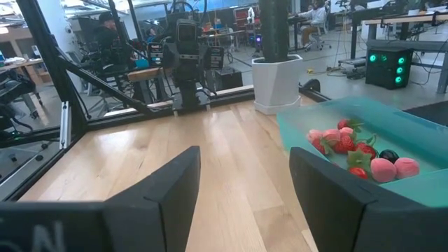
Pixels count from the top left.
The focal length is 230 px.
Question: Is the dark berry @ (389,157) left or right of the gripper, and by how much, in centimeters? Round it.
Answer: Just about 24 cm right.

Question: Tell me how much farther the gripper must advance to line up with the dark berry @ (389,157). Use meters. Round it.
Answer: About 0.21 m along the axis.

